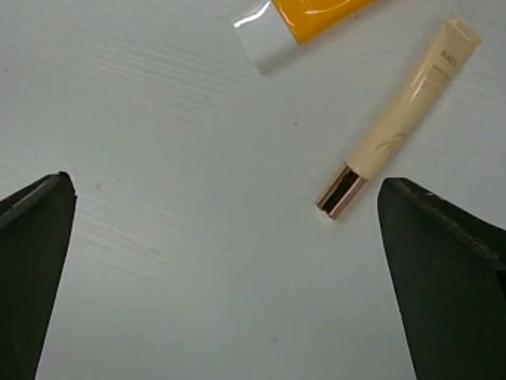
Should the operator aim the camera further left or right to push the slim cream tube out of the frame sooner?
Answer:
left
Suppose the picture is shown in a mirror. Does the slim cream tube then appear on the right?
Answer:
no
